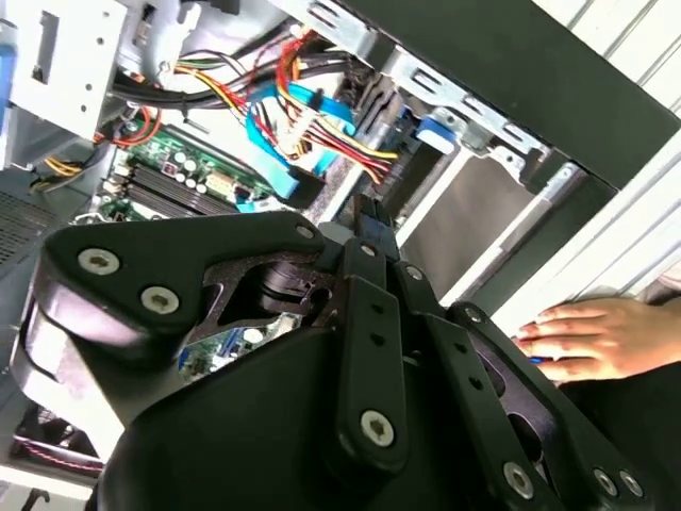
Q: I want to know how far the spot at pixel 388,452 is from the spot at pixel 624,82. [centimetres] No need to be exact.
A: 18 cm
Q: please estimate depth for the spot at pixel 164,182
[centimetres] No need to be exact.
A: 35 cm
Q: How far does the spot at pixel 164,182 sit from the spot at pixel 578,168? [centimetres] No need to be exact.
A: 30 cm
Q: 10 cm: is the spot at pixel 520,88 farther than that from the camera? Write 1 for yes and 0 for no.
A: 1
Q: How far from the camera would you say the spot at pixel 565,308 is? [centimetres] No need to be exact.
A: 44 cm
